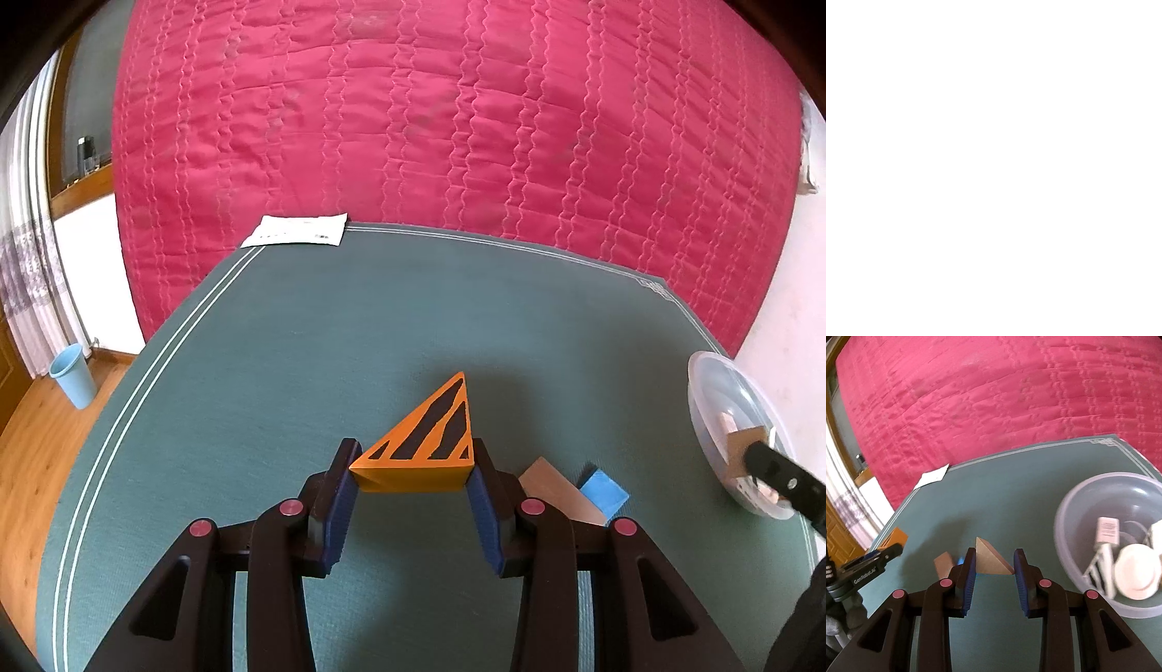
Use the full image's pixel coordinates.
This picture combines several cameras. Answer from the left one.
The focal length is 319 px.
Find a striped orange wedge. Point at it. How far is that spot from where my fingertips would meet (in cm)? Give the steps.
Where the fingertips would meet: at (414, 446), depth: about 13.1 cm
Striped orange wedge: at (428, 439), depth: about 10.5 cm
Ahead = object depth - fingertip depth = 10.5 - 13.1 = -2.6 cm
Right of the fingertips: about 0.5 cm
Down from the fingertips: about -0.9 cm
Straight-line distance = sqrt(ahead^2 + right^2 + down^2) = sqrt((-2.6)^2 + 0.5^2 + (-0.9)^2) = 2.8 cm
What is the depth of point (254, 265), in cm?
34.4
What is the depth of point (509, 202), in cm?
45.5
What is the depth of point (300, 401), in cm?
20.6
